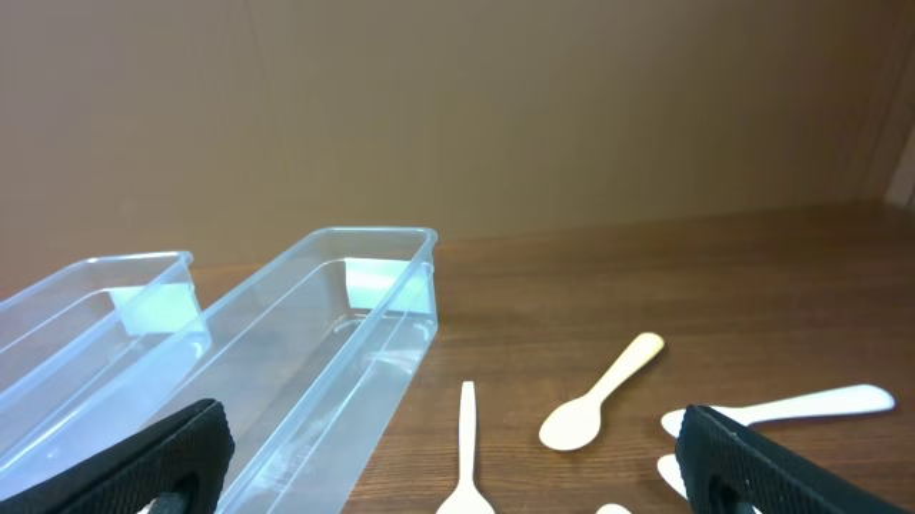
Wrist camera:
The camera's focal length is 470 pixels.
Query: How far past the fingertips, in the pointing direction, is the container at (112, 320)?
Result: 9.0 inches.
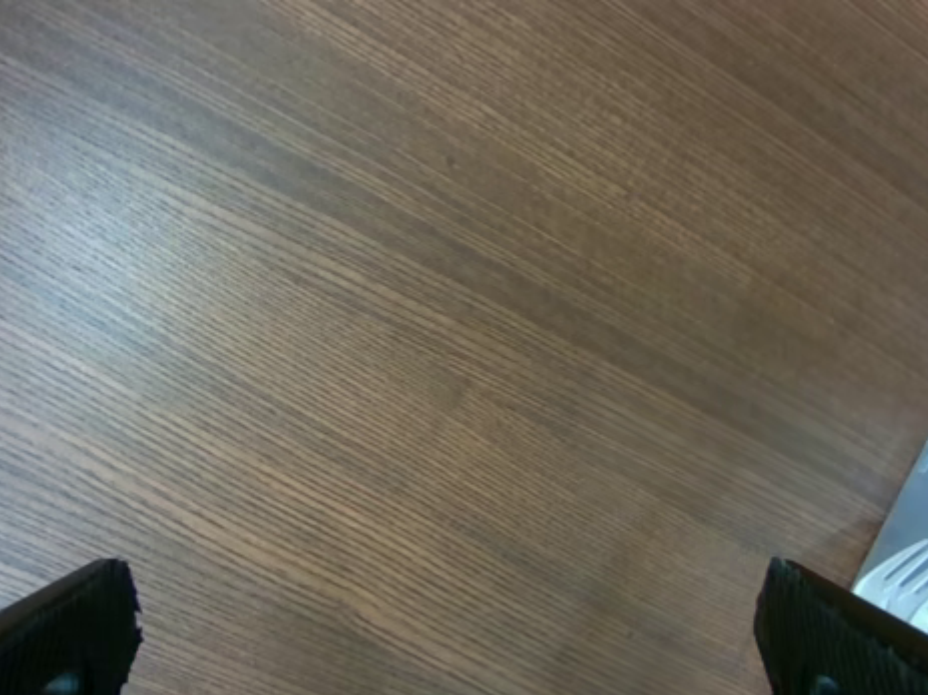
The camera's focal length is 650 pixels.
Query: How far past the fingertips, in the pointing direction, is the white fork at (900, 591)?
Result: 5.7 inches.
